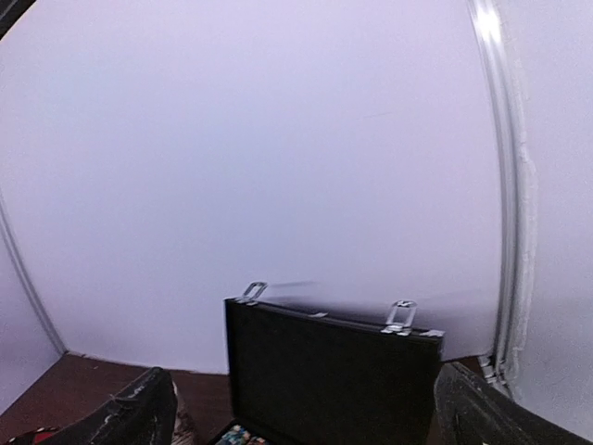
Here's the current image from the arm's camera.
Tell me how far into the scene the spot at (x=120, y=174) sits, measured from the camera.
0.509 m.
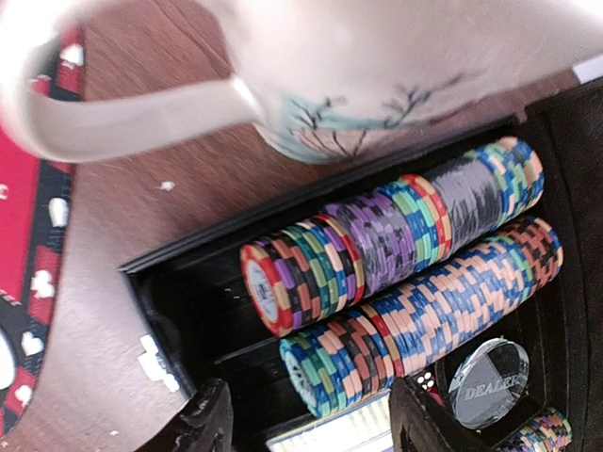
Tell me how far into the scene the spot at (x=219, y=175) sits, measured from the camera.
0.148 m.
